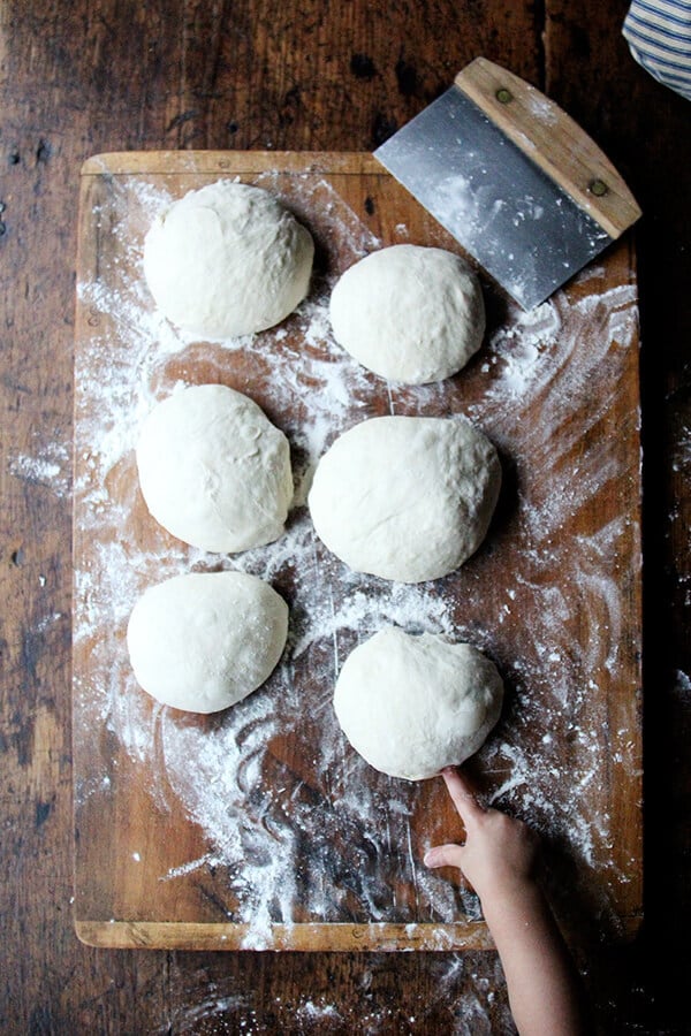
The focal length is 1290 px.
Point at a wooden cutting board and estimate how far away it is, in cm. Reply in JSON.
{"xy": [281, 751], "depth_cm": 86.2}
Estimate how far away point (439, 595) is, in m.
0.866
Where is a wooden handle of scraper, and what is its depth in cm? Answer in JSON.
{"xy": [552, 143], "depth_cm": 85.7}
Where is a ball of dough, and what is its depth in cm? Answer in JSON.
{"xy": [405, 495], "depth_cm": 82.3}
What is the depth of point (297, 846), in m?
0.857
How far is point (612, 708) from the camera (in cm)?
85.7
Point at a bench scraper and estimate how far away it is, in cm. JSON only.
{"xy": [510, 180], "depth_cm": 86.1}
